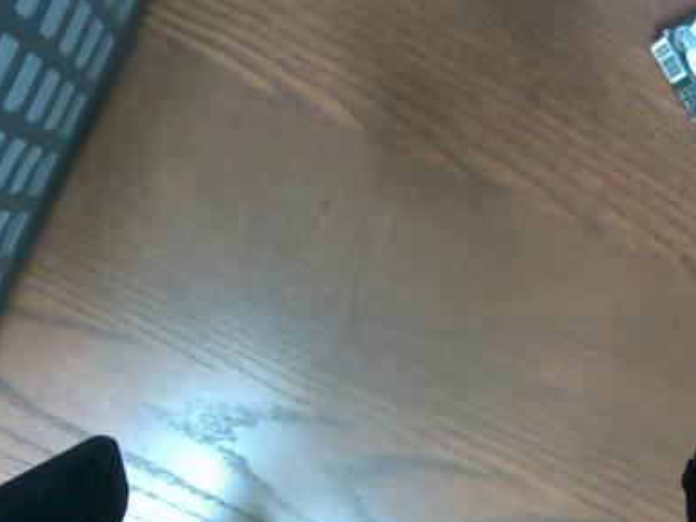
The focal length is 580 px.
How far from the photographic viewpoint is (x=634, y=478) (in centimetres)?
39.3

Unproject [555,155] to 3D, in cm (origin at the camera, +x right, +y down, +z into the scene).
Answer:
(14.5, -7.4, 39.7)

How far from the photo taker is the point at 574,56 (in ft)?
1.310

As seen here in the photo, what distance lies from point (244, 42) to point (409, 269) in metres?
0.188

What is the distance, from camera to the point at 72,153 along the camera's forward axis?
389 millimetres

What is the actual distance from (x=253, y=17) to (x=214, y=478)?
0.306 metres

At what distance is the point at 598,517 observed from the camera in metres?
0.391

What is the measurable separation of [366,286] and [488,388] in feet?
0.359

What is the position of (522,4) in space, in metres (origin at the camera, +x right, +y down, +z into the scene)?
(0.123, -0.180, 0.400)

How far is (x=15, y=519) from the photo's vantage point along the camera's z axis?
76mm

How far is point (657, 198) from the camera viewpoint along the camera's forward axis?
1.305ft

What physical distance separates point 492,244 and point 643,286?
11.4 centimetres

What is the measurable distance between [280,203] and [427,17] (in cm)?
16.3

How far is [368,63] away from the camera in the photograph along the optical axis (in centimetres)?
39.7

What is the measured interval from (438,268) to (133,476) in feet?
0.792

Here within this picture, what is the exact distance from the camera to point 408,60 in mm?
397

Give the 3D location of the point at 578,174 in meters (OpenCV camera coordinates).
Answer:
(0.162, -0.061, 0.397)

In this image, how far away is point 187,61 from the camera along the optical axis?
1.296 ft
